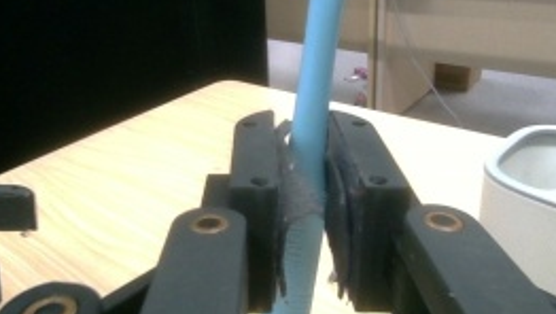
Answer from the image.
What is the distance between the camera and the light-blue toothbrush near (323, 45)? Approximately 89 millimetres.
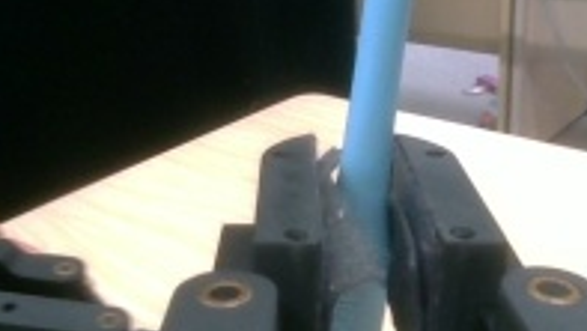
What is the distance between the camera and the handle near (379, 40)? Approximately 89 millimetres.
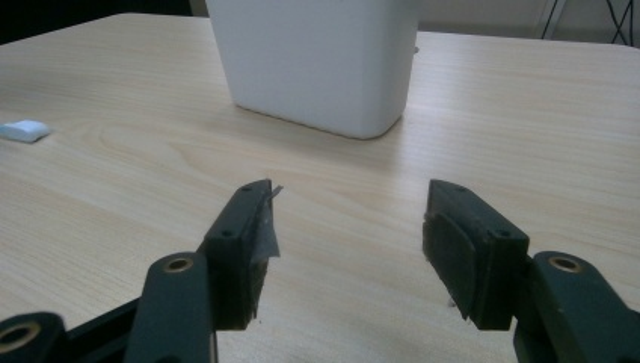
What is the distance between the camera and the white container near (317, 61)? Approximately 210 millimetres.
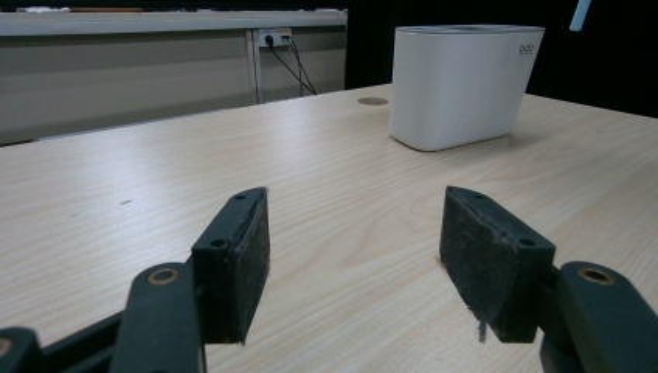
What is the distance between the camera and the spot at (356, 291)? Approximately 178 millimetres.
